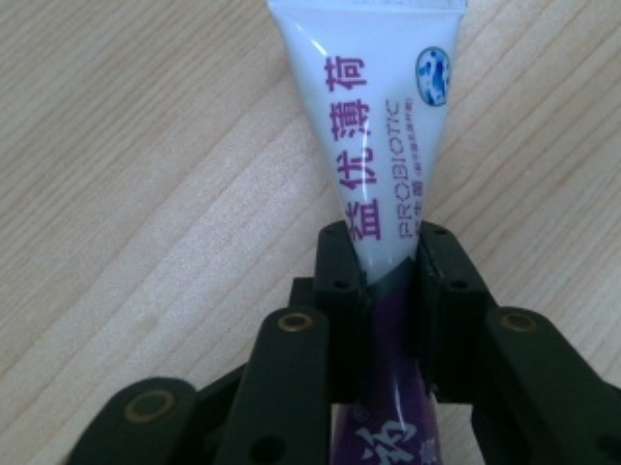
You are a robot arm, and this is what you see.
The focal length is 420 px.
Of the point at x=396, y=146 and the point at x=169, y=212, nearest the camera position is the point at x=396, y=146.
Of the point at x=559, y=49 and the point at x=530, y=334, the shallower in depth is the point at x=530, y=334.
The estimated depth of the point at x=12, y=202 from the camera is 4.9 inches.
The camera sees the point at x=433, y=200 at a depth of 4.6 inches.
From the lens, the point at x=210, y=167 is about 4.7 inches away.
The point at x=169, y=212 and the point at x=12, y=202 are 1.8 inches apart.
